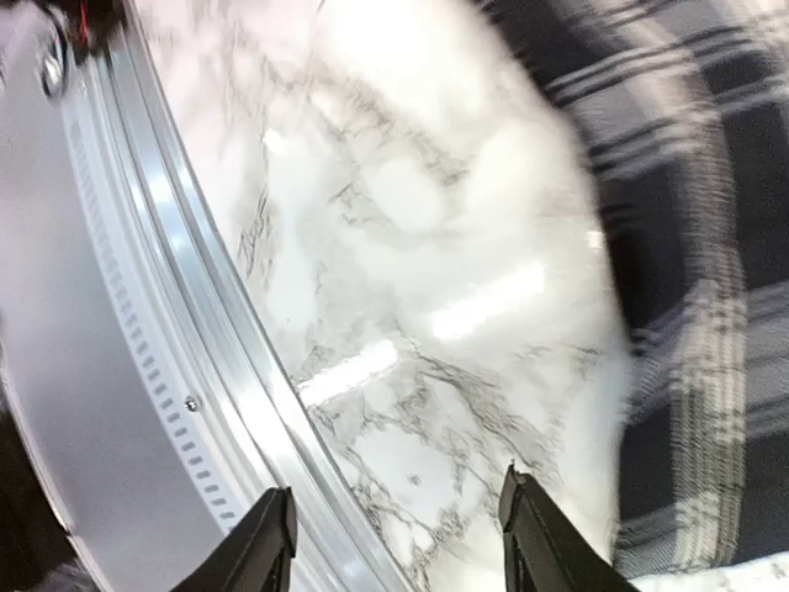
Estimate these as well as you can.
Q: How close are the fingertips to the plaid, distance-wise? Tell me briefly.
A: The plaid is 16.7 centimetres away.
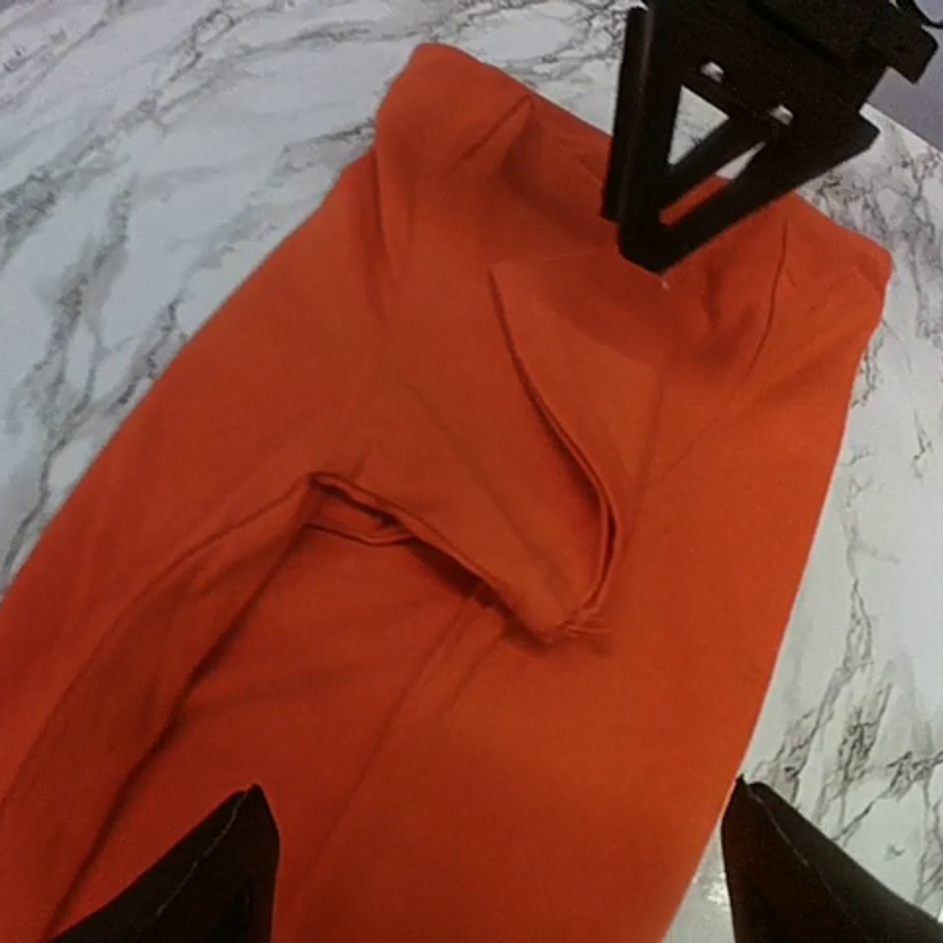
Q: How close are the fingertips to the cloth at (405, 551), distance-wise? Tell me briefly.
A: The cloth at (405, 551) is 11.1 centimetres away.
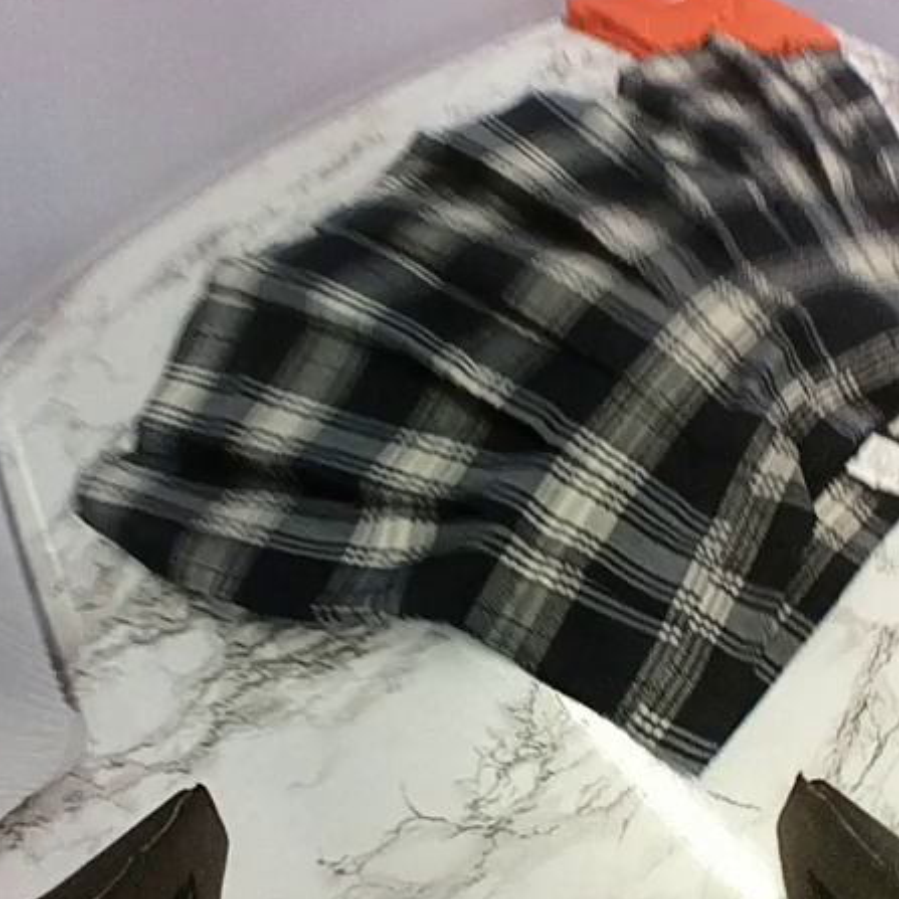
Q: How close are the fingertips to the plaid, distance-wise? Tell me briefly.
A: The plaid is 27.2 centimetres away.
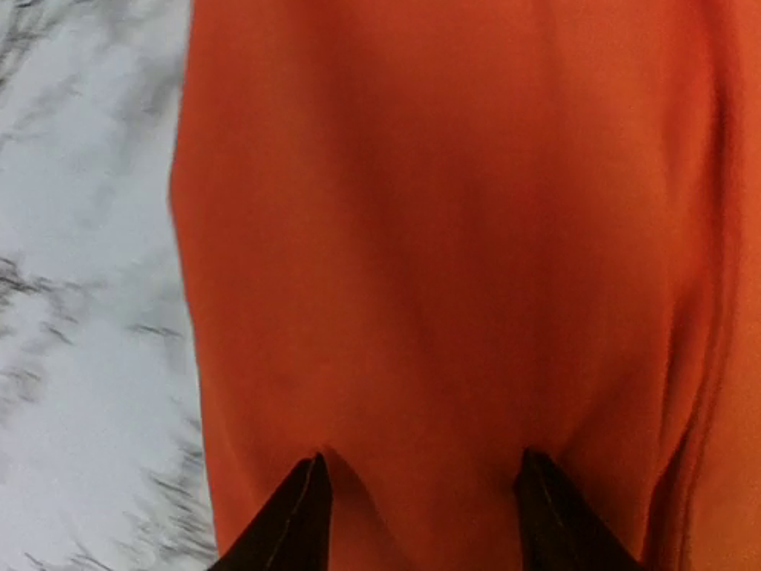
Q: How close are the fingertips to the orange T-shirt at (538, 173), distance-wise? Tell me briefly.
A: The orange T-shirt is 6.3 centimetres away.
